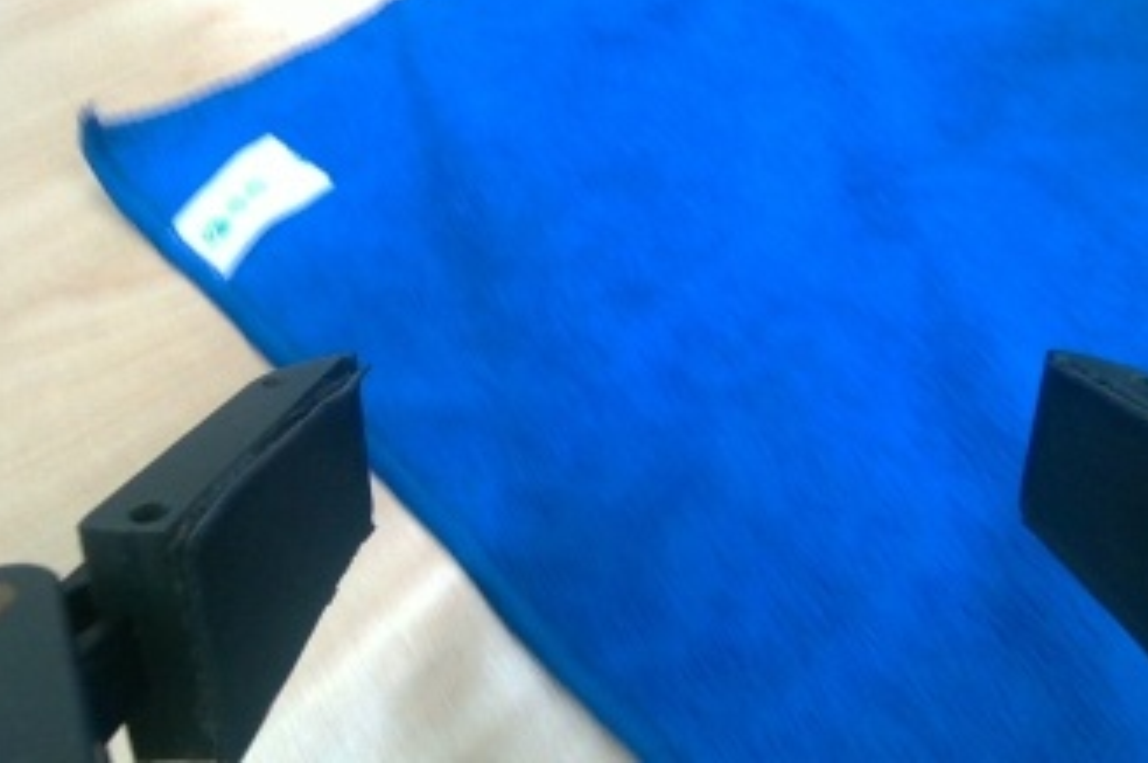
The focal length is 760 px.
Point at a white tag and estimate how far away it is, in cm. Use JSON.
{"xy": [264, 187], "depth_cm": 18.4}
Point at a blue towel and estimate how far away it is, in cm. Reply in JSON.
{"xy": [701, 194], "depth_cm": 18.9}
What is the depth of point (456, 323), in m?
0.167
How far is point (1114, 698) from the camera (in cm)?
13.2
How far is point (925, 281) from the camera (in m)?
0.178
